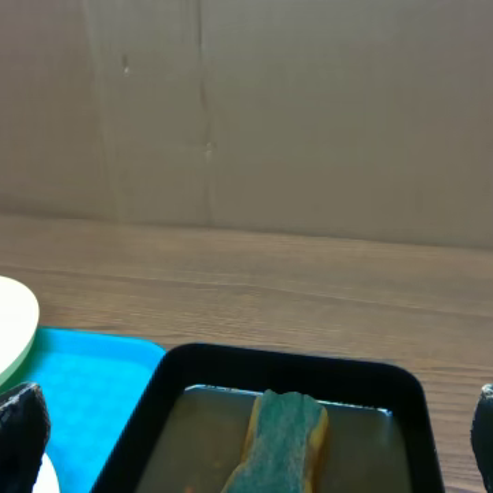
the black tray near 375,388 lateral offset relative to the gripper = Right by 8.6 cm
the green-yellow sponge near 278,466 depth along approach from the jaw tips = 11.5 cm
the green-yellow sponge near 278,466 lateral offset relative to the gripper = Right by 1.2 cm
end effector to the black tray near 375,388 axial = 18.3 cm
Fingers up or down in cam image for the green-yellow sponge near 278,466 = Down
